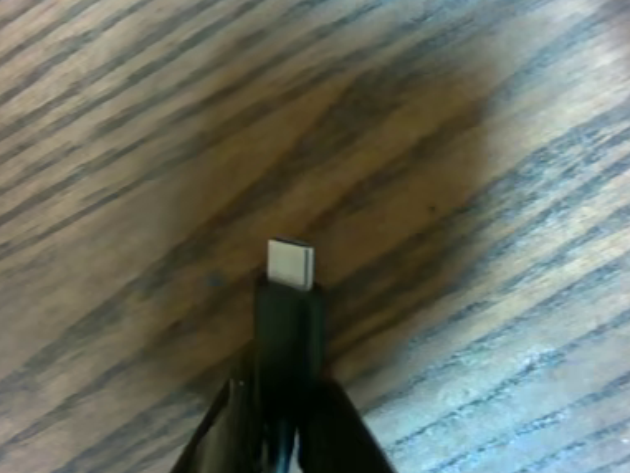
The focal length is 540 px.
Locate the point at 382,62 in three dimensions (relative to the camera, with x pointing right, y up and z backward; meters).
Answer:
(0.010, 0.027, -0.082)

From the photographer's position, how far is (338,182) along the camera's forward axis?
8.7 centimetres

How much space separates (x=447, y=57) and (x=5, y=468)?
11.4cm

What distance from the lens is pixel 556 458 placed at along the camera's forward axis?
0.099 meters

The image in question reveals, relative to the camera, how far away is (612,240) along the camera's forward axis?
0.087 meters

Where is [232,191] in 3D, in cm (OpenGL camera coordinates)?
(-1.4, 0.8, -8.9)

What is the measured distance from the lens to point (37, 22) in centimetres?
8.3

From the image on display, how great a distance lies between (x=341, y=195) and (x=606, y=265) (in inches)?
1.74

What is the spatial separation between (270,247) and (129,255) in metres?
0.025

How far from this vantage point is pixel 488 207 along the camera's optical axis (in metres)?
0.087

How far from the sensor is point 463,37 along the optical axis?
0.262 feet

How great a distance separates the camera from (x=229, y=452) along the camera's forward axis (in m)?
0.067

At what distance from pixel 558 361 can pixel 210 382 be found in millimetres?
61

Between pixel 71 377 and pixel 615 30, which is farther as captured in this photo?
pixel 71 377

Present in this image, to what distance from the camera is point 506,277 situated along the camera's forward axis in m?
0.090

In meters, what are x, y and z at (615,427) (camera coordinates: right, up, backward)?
(0.052, -0.033, -0.096)

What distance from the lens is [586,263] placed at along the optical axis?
88 millimetres
